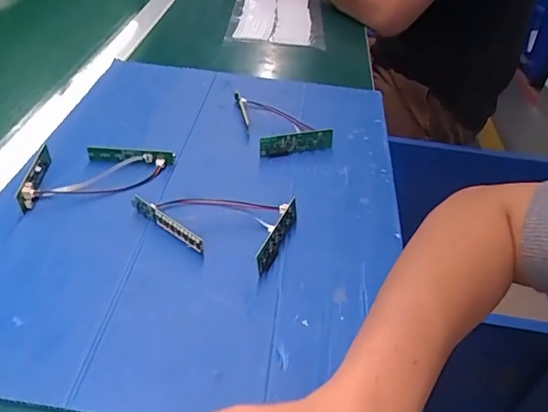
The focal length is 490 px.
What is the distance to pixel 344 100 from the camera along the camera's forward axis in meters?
0.612

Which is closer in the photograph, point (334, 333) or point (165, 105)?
point (334, 333)

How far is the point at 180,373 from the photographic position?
1.049 ft

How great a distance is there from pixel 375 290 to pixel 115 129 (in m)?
0.334

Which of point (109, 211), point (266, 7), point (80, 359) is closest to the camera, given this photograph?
point (80, 359)

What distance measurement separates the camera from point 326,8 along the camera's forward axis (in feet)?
2.758

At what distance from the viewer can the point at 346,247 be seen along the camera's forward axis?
41.8 centimetres

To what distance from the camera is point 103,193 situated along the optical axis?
0.443 m

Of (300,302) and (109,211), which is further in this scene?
(109,211)

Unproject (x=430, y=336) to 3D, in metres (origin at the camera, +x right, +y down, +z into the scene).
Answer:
(0.092, 0.077, 0.287)

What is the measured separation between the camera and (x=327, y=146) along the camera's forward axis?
1.746ft

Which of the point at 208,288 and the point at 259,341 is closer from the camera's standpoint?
the point at 259,341

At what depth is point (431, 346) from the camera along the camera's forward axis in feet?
0.933

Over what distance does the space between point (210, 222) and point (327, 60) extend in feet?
1.357

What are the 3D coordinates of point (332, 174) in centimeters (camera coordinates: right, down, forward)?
(6.0, -3.2, 49.8)

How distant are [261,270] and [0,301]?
191 millimetres

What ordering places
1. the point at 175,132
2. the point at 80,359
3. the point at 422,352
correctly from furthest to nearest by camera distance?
the point at 175,132
the point at 80,359
the point at 422,352

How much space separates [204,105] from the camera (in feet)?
1.914

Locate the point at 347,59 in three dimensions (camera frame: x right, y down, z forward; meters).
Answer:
(0.108, -0.215, 0.718)

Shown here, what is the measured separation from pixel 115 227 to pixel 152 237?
0.108 feet

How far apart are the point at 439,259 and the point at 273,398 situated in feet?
0.462

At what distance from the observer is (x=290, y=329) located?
13.82 inches

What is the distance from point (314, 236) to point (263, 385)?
0.487ft
